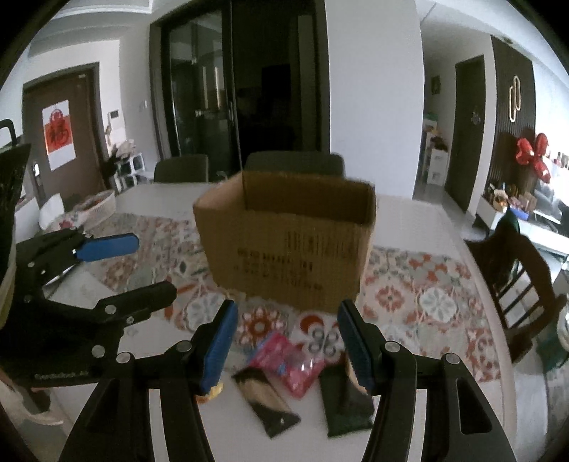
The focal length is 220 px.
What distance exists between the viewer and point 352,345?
0.294 ft

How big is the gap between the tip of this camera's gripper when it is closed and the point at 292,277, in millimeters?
149

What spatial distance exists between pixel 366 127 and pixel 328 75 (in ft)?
1.32

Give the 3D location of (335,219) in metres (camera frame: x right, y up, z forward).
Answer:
(0.081, 0.042, 0.364)

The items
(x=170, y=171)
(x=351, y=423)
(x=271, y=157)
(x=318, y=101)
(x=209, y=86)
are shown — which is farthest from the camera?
(x=209, y=86)

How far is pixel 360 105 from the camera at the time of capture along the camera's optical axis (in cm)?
108.3

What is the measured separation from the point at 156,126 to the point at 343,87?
1.61 meters

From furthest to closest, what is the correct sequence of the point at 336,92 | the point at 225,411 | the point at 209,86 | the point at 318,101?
1. the point at 209,86
2. the point at 318,101
3. the point at 336,92
4. the point at 225,411

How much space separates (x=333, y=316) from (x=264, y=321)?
98 millimetres

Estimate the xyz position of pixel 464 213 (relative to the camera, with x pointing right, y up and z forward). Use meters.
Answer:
(2.241, 0.399, 2.095)

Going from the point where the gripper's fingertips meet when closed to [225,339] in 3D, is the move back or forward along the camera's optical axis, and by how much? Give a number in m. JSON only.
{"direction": "back", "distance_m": 0.038}

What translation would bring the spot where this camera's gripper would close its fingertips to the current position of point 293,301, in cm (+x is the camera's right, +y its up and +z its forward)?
(0.7, -4.4, 17.8)

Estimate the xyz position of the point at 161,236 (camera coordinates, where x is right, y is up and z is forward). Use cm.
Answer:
(-32.9, 2.3, 50.4)

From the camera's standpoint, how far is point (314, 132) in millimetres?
1401

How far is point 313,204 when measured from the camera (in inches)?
14.29

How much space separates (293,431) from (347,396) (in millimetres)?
70

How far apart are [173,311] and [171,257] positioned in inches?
6.35

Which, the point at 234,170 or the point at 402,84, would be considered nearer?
the point at 402,84

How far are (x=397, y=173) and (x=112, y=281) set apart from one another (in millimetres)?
1522

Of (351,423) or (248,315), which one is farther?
(248,315)

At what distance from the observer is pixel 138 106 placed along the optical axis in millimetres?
1432

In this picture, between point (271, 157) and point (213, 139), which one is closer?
point (271, 157)

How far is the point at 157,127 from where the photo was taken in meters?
1.52

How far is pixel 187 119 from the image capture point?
1.56m

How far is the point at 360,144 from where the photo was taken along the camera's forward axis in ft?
4.02

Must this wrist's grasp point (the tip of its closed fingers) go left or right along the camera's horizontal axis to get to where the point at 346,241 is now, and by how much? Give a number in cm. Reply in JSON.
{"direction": "right", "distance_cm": 5.9}

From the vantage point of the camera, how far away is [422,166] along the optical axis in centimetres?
282.4
